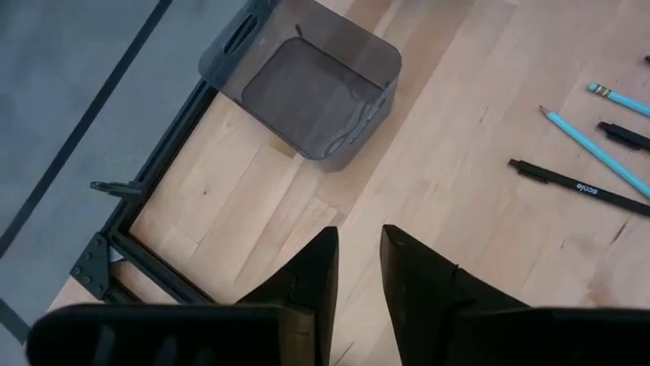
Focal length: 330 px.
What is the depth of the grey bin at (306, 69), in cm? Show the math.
Physical span ≈ 15.5 cm
Edge pixels: (264, 124), (345, 19)
Span in pixels = √((345 − 264)² + (124 − 19)²) = 133 px
Distance from the camera = focal length × physical span / span in pixels = 330 × 15.5 / 133 = 38.5 cm
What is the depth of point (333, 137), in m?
0.393
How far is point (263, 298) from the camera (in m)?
0.062
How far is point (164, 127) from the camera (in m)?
1.508
